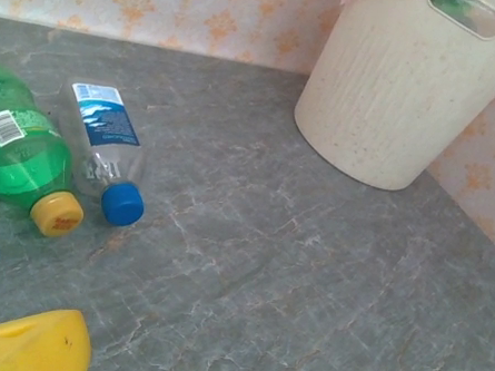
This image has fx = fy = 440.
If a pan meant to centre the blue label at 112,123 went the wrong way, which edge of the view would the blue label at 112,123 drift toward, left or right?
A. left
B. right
A.
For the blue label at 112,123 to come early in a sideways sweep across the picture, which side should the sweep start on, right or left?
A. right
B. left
B.
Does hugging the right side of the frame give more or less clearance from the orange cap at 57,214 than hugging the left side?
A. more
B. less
A.
